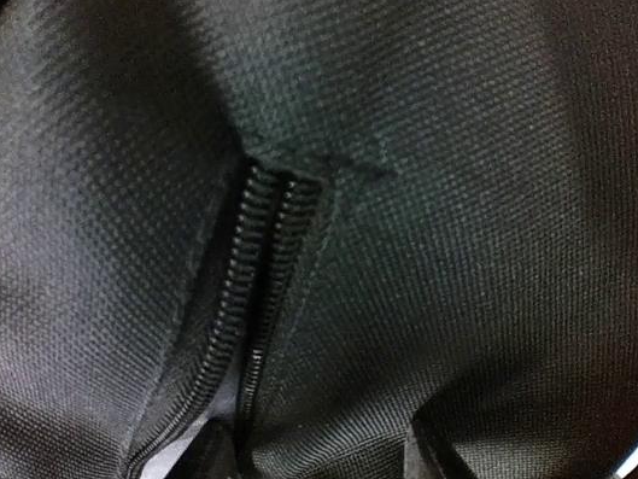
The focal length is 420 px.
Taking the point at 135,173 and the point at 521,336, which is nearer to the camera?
the point at 135,173

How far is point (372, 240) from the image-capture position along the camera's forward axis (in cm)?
8.2

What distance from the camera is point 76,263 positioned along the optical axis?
7.0cm

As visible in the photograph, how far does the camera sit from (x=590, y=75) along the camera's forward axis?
0.075m

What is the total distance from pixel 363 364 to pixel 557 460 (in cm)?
6.7

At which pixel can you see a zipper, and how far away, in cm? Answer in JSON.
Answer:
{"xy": [256, 288], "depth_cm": 8.2}

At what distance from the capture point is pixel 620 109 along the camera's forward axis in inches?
2.98

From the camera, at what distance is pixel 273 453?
0.305ft

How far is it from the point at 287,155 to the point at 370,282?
3.1 centimetres

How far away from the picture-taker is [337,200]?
0.078 metres

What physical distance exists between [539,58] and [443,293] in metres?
0.055

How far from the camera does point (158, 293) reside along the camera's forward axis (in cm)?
7.7

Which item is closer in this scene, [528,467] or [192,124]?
[192,124]

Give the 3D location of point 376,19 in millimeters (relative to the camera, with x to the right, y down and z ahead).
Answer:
(10, -40, 68)

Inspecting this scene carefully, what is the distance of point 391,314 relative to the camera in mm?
87

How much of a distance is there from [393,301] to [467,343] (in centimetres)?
2.2

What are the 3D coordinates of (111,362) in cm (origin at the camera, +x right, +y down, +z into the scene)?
(-4.4, 2.6, 7.9)
